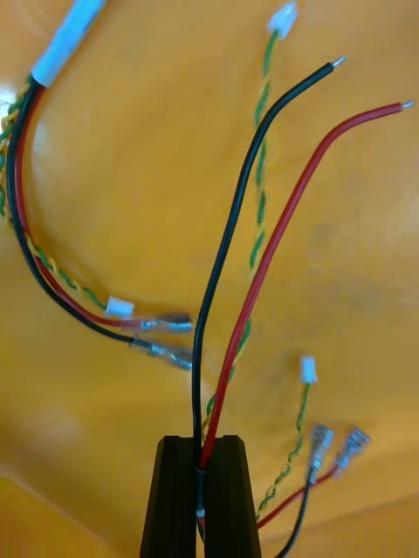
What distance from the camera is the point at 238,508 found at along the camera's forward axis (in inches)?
3.09

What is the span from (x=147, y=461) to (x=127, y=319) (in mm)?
79

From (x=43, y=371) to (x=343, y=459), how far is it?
13.4cm

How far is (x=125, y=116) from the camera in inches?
3.40

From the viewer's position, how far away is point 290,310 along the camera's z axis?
0.115m

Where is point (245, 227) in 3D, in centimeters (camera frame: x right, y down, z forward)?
(1.3, -1.5, 10.1)

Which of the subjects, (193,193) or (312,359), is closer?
(193,193)

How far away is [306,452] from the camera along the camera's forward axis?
0.151 metres

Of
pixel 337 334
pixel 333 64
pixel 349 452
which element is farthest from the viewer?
pixel 349 452

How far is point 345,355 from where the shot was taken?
4.94 inches

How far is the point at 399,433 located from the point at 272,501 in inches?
2.74

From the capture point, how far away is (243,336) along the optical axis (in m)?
0.119

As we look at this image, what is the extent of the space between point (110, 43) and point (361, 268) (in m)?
0.093

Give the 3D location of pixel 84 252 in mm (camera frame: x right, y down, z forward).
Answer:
(-35, -8, 103)

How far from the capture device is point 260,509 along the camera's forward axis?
16.6 cm

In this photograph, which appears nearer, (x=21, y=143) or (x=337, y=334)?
(x=21, y=143)

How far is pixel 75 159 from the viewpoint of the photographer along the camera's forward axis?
0.298ft

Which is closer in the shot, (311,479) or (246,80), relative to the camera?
(246,80)

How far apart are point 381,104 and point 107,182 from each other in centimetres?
7.4

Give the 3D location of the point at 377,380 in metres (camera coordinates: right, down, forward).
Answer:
(0.068, 0.039, 0.132)

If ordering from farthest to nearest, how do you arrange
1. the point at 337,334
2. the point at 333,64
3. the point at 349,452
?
1. the point at 349,452
2. the point at 337,334
3. the point at 333,64

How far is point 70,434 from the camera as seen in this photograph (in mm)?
141
